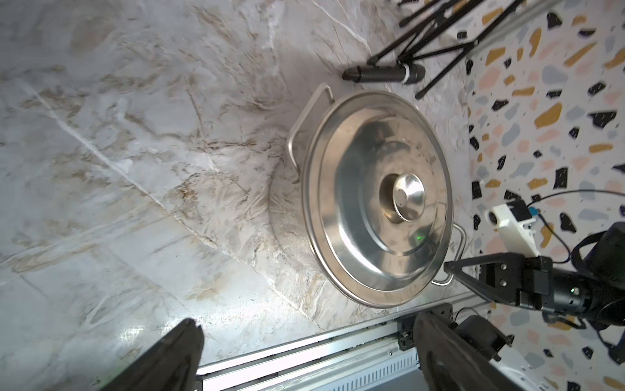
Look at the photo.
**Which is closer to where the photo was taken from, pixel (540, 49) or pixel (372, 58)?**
pixel (372, 58)

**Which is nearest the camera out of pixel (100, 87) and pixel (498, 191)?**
pixel (100, 87)

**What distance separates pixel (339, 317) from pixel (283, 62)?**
477 mm

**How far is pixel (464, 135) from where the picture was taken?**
659 mm

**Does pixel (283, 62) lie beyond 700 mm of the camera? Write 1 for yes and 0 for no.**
0

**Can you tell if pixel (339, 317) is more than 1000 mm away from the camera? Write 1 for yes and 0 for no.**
0

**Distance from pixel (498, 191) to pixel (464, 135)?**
195 mm

